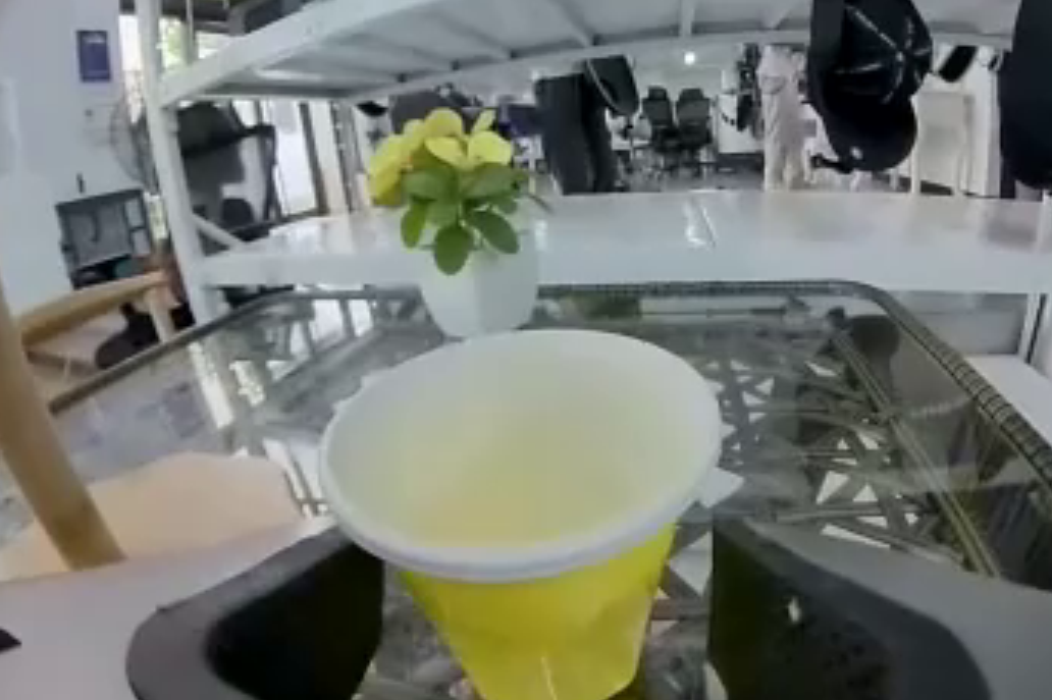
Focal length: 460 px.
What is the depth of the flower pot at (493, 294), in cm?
32.3
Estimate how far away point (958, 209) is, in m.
0.702
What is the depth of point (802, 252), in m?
0.511
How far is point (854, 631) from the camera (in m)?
0.041
